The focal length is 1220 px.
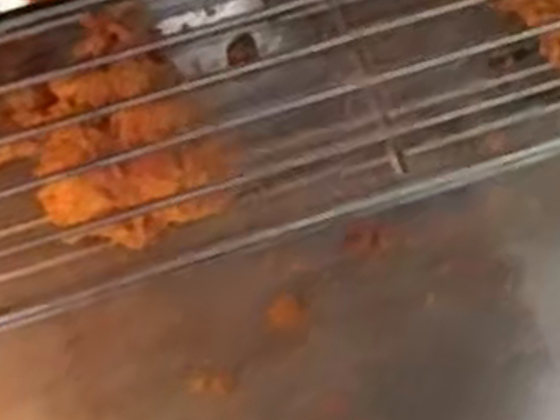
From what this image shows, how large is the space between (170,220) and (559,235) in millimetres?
182

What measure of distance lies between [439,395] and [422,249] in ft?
0.230

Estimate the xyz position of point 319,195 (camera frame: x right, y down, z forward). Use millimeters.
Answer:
(18, -6, 541)

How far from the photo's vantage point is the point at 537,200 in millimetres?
571

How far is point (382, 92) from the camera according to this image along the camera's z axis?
0.540 m

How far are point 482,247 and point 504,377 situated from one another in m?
0.063

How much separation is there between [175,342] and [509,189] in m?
0.172

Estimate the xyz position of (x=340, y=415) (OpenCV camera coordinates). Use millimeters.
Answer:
(28, 93, 548)

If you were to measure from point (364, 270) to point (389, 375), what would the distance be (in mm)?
51

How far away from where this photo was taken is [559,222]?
1.861 ft

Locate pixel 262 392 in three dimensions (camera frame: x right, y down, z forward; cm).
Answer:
(-0.8, 8.3, 55.7)

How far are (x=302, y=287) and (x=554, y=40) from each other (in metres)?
0.162

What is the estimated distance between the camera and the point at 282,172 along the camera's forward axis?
0.533 metres

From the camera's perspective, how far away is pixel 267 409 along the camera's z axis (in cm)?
55.3

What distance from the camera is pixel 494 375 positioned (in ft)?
1.811

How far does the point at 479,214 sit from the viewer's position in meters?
0.573

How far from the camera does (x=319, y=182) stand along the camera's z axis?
54.0 centimetres

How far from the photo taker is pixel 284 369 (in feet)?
1.838
